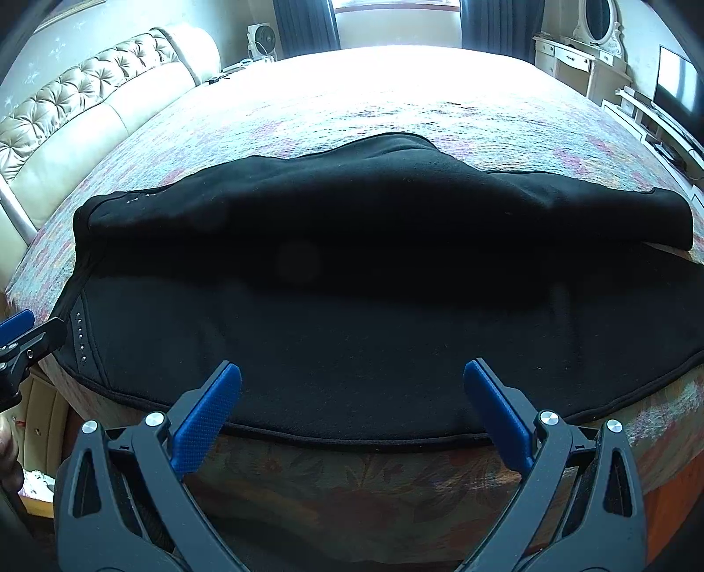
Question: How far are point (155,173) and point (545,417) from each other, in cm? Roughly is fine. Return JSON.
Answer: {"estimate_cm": 56}

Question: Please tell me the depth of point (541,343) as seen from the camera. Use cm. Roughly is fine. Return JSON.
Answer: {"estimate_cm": 13}

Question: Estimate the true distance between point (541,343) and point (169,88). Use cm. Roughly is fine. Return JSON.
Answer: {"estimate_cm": 169}

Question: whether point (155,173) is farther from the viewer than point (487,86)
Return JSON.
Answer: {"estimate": false}

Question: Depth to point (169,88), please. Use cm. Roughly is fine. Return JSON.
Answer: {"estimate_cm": 88}

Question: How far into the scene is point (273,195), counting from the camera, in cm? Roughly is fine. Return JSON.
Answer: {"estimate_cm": 18}

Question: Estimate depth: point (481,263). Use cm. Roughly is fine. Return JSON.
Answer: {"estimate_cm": 17}

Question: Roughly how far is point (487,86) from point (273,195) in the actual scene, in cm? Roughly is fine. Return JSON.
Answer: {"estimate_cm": 57}

